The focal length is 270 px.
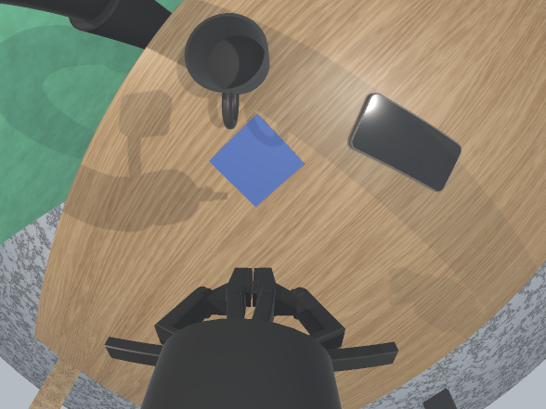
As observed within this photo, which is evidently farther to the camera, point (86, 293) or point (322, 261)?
point (86, 293)

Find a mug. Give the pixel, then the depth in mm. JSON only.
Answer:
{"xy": [227, 59], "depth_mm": 275}

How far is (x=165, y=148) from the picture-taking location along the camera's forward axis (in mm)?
317

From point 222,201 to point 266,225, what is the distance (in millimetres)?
66

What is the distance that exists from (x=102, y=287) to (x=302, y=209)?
1.230 ft

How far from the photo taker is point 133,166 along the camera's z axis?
0.325 m

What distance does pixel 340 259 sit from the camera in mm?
374

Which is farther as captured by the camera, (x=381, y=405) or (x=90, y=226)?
(x=381, y=405)

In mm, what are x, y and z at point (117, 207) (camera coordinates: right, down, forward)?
(-223, 3, 347)

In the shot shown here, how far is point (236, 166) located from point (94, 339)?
0.520m

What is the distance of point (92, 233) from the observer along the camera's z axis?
14.31 inches

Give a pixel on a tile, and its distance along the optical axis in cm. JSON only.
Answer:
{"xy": [256, 160], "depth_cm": 32.1}

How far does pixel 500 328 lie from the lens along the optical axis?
58.73 inches

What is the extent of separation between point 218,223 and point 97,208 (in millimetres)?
192

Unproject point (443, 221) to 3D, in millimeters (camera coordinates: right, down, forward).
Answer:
(254, 24, 351)

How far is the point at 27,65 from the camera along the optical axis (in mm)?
346

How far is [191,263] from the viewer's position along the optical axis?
1.243ft

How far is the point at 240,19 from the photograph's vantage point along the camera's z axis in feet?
0.651

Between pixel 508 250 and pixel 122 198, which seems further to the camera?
pixel 508 250

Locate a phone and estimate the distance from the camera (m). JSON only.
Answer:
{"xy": [405, 142], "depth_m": 0.303}
